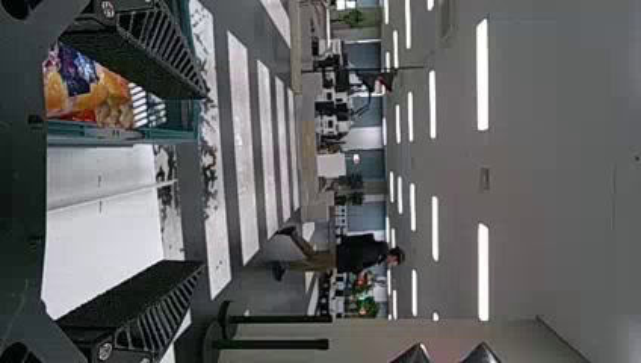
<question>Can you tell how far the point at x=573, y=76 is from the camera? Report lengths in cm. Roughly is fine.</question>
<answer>~233 cm</answer>
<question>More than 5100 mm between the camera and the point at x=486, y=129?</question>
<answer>nope</answer>
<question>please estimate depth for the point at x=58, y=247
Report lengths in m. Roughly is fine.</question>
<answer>~0.40 m</answer>
